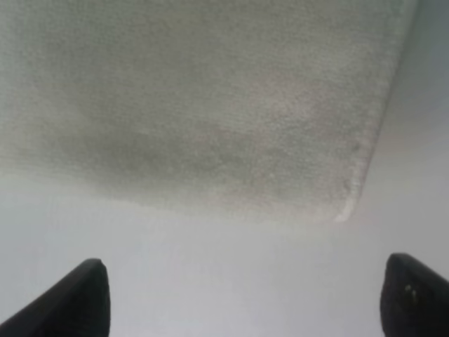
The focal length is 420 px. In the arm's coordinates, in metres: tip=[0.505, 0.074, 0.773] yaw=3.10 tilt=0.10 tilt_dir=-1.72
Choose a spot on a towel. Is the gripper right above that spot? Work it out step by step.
Towel: at (211, 105)
Spot straight below the gripper: (236, 225)
Offset right in the image ≈ -0.008 m
Offset up in the image ≈ 0.044 m
Image right, in the arm's axes = (cos(yaw), sin(yaw)) = (cos(3.10), sin(3.10)) = (-0.999, 0.042)
Image up, in the arm's axes = (-sin(yaw), cos(yaw)) = (-0.042, -0.999)
Move = offset right × image right + offset up × image up = -0.008 × (-0.999, 0.042) + 0.044 × (-0.042, -0.999) = (0.006, -0.044) m
Target = tip + move = (0.505, 0.074) + (0.006, -0.044) = (0.511, 0.030) m
Length of the move = √(0.006² + (-0.044)²) = 0.044 m
Lined up (within 0.02 m)? 0.044 ≥ 0.02, so no
